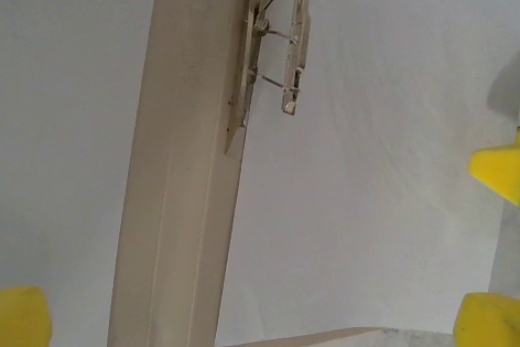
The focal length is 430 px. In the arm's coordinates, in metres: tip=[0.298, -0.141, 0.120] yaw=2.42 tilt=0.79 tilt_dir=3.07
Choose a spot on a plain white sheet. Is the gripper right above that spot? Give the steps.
Plain white sheet: at (366, 226)
Where the gripper would land: (94, 234)
Offset right in the picture: about 0.178 m
Offset up in the picture: about -0.016 m
Picture right, in the arm's axes = (cos(yaw), sin(yaw)) = (cos(2.42), sin(2.42)) = (-0.751, 0.661)
Picture up, in the arm's axes = (-sin(yaw), cos(yaw)) = (-0.661, -0.751)
Move = offset right * picture right + offset up * picture up = 0.178 * (-0.751, 0.661) + (-0.016) * (-0.661, -0.751) = (-0.123, 0.130) m
New position = tip + move = (0.298, -0.141) + (-0.123, 0.130) = (0.175, -0.011) m
Distance to move = sqrt((-0.123)^2 + 0.130^2) = 0.179 m
Lined up (within 0.02 m)? 0.179 >= 0.02, so no
